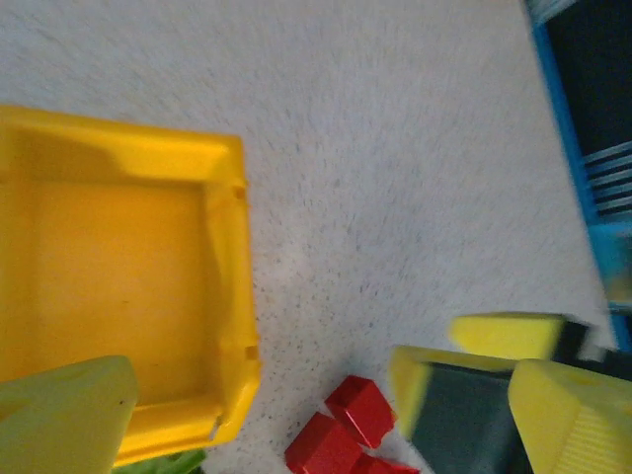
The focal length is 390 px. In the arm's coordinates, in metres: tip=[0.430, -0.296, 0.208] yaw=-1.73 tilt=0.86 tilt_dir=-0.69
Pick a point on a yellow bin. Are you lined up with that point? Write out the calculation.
Yellow bin: at (125, 246)
Going straight down, the gripper lands at: (178, 347)
Gap right in the picture ≈ -0.039 m
Gap up in the picture ≈ 0.065 m
Picture right, in the arm's axes = (cos(yaw), sin(yaw)) = (cos(-1.73), sin(-1.73)) = (-0.159, -0.987)
Picture up, in the arm's axes = (-sin(yaw), cos(yaw)) = (0.987, -0.159)
Move = gap right × picture right + gap up × picture up = -0.039 × (-0.159, -0.987) + 0.065 × (0.987, -0.159) = (0.070, 0.028) m
Goal = tip + move = (0.430, -0.296) + (0.070, 0.028) = (0.500, -0.268) m
Distance to move = √(0.070² + 0.028²) = 0.075 m
Lined up (within 0.02 m)? 0.075 ≥ 0.02, so no
